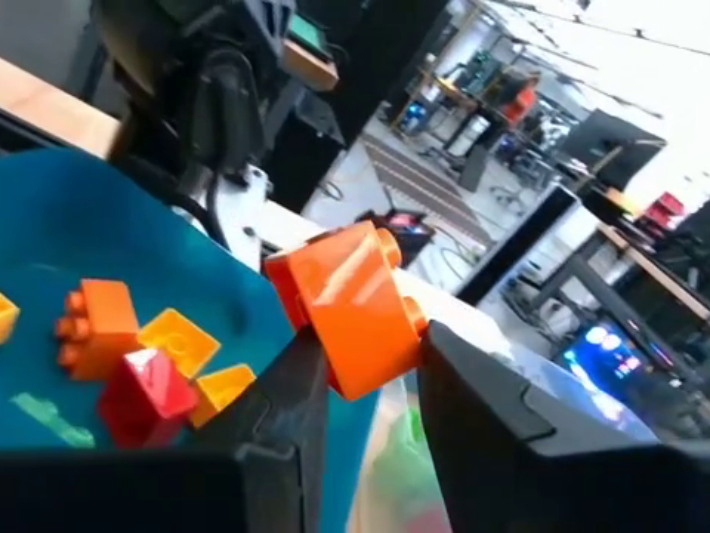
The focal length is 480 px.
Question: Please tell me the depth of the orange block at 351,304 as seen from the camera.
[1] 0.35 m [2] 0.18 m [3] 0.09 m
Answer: 3

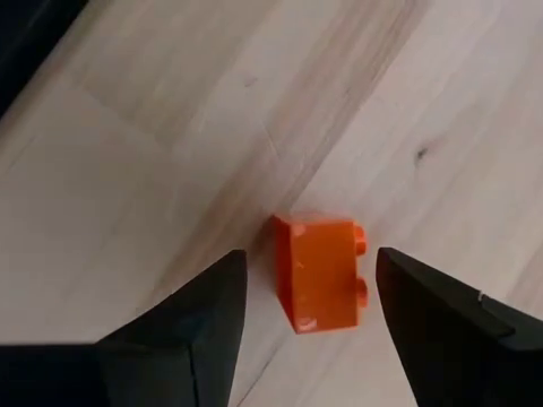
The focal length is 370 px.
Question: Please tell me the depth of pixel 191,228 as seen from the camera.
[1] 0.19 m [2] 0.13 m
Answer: 2

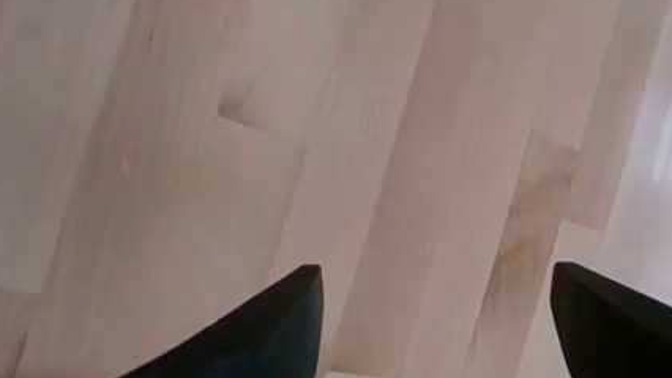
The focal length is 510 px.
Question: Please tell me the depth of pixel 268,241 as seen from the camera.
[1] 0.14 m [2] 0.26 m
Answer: 2

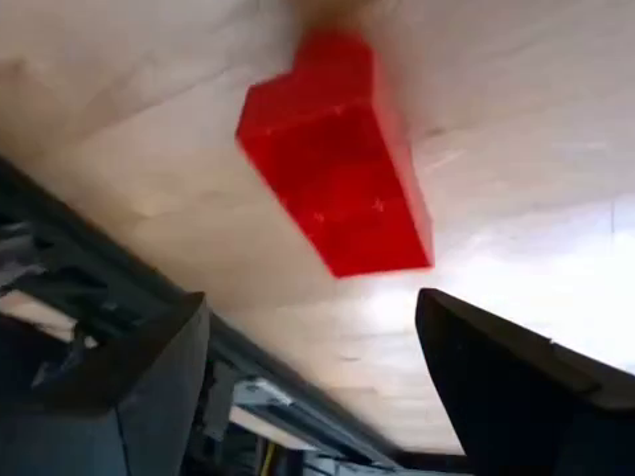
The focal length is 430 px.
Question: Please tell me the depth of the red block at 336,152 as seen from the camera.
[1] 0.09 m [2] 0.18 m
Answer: 1

